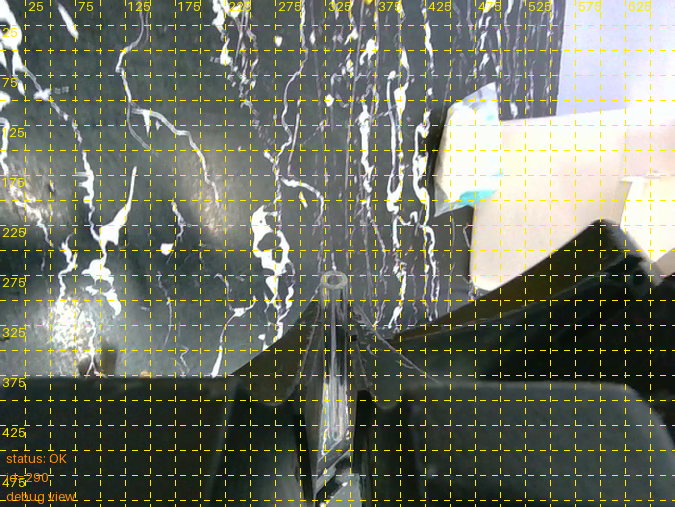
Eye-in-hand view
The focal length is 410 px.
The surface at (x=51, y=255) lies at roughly 6.3 in from the camera.
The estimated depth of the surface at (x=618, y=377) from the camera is 5.7 in.
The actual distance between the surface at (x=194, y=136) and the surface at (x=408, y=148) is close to 7.5 in.
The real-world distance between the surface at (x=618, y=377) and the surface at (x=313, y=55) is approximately 8.7 in.
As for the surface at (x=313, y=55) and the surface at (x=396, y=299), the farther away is the surface at (x=396, y=299).
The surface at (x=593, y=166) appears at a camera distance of 14.0 in.
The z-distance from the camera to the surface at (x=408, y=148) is 13.2 in.
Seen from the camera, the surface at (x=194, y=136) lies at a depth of 7.7 in.
